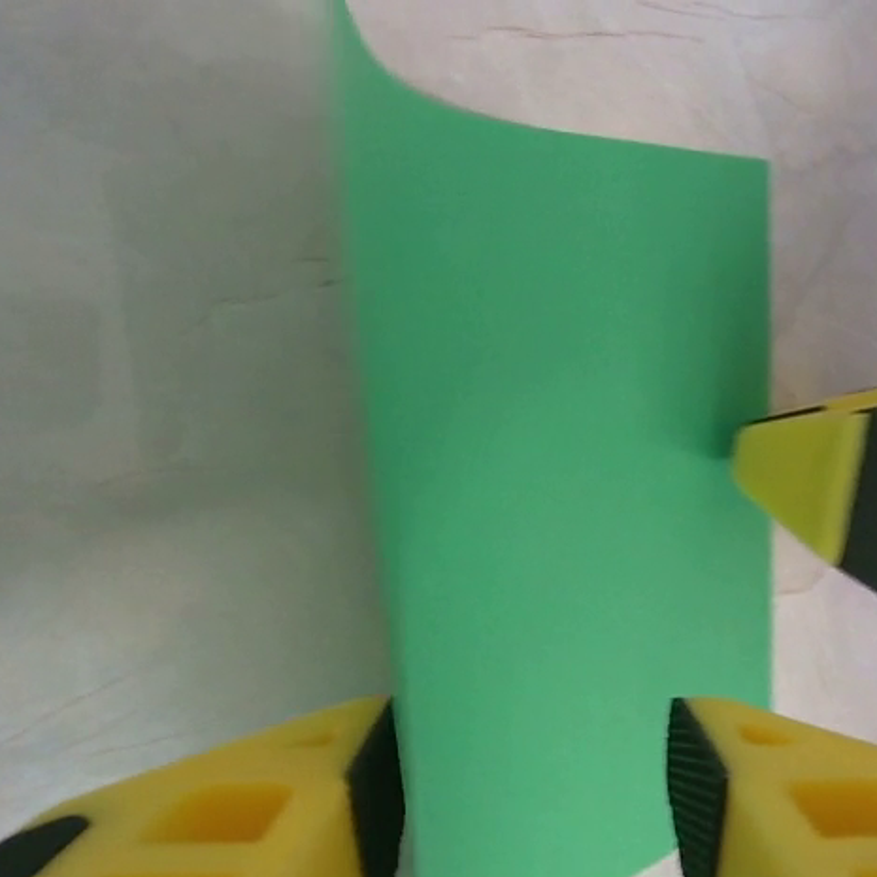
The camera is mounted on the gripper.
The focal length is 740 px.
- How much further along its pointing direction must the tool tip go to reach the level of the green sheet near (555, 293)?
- Approximately 9.7 centimeters
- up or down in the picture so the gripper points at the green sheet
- Up
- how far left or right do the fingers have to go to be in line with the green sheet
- Right: 0.5 centimeters
